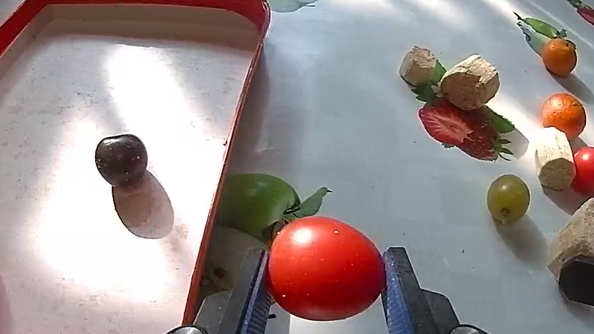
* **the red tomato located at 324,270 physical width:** 0.033 m.
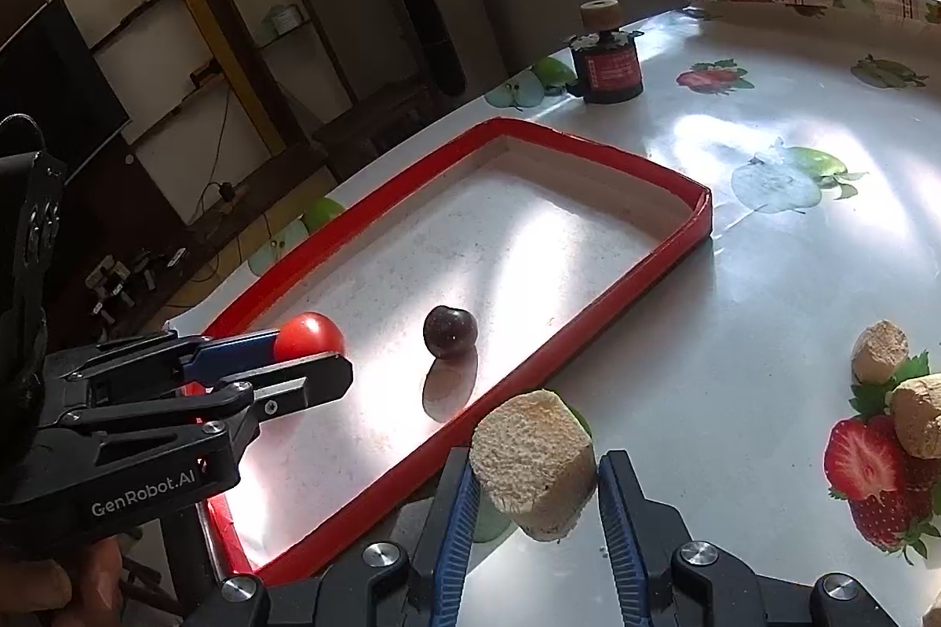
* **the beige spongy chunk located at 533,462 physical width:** 0.028 m.
